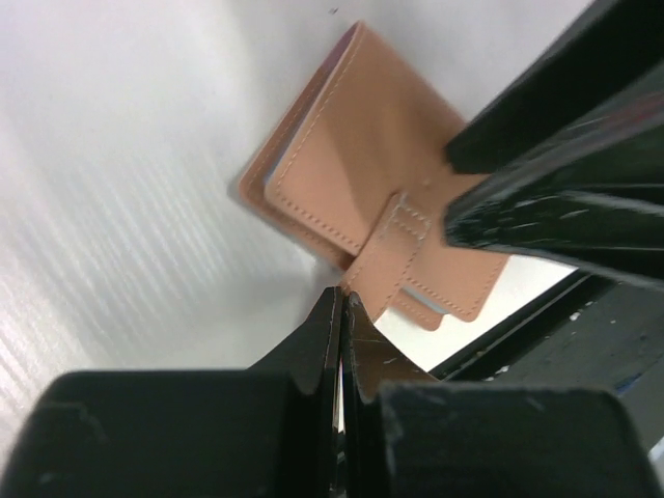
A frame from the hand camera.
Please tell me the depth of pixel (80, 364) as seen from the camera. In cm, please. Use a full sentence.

From the viewpoint of this photo, pixel (80, 364) is 13.0 cm away.

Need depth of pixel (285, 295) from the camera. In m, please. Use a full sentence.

The z-distance from the camera to pixel (285, 295) is 0.156 m.

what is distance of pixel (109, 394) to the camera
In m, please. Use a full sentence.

Measured from the camera, pixel (109, 394) is 0.033 m away.

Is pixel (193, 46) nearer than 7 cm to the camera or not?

no

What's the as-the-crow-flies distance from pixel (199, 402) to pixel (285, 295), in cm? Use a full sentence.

The 3D distance between pixel (199, 402) and pixel (285, 295) comes to 12.3 cm.

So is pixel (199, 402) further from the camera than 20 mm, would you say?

yes

